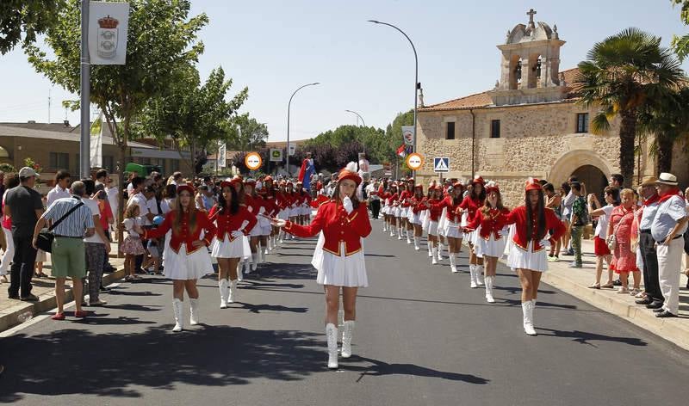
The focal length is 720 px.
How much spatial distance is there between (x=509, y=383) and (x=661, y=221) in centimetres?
459

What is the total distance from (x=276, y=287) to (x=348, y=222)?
20.0 feet

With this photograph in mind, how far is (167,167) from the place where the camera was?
73.4m

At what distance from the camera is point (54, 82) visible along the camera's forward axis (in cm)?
1878

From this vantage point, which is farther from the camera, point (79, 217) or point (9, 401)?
point (79, 217)

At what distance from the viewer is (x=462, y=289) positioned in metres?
13.3

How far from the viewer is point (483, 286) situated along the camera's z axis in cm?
1374

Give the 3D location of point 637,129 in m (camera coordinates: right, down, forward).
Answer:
(12.06, -3.03, 29.62)

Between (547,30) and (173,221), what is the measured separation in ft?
141

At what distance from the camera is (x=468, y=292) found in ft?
42.2

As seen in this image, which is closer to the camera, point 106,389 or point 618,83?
point 106,389

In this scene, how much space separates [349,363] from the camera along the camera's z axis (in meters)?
7.47

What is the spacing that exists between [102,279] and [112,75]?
7.43 meters

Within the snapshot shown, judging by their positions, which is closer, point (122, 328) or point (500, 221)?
point (122, 328)

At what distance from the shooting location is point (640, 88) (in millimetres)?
26500

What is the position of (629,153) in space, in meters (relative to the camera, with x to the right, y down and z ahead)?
(11.13, -1.94, 28.17)

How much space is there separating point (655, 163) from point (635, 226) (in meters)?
31.1

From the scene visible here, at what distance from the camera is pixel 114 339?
8.63m

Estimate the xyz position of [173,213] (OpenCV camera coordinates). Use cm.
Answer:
(-220, 14, 927)

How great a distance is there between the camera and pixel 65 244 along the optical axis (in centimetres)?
976

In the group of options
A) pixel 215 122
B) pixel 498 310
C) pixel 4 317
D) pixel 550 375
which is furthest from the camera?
pixel 215 122

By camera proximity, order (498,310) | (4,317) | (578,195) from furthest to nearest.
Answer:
(578,195)
(498,310)
(4,317)

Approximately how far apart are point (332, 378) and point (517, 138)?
44.3m
